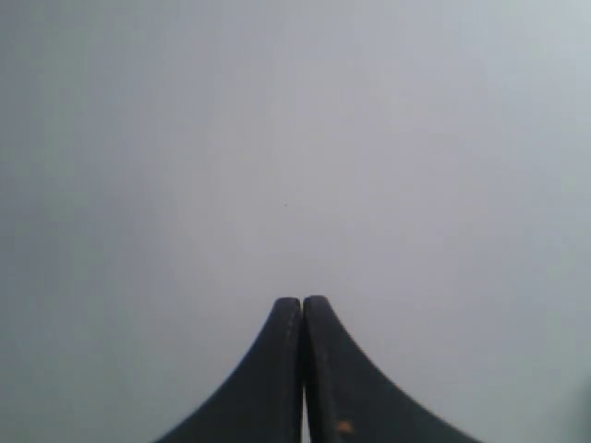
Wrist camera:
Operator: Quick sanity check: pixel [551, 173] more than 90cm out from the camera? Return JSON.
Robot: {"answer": false}
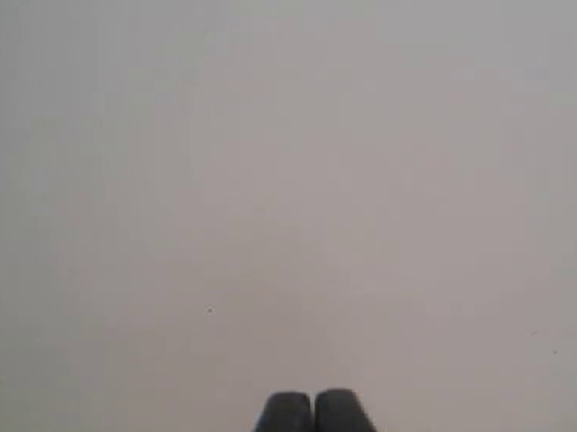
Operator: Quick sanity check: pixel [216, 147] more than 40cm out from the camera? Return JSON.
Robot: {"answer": true}
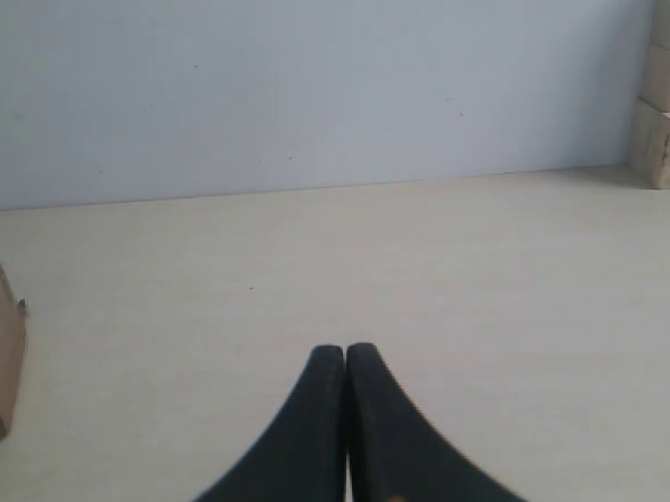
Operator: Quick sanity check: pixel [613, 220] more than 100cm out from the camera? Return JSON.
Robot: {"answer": false}
